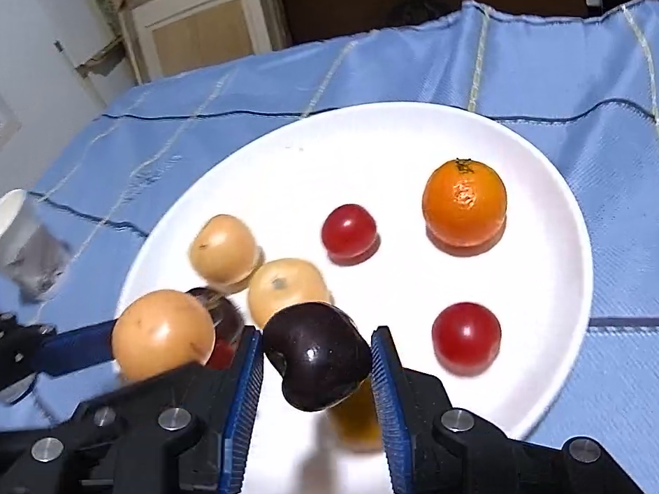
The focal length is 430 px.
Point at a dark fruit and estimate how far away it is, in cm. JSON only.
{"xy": [319, 356], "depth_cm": 11.2}
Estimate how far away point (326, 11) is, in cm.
111.3
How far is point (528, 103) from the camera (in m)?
0.288
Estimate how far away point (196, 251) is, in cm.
23.9
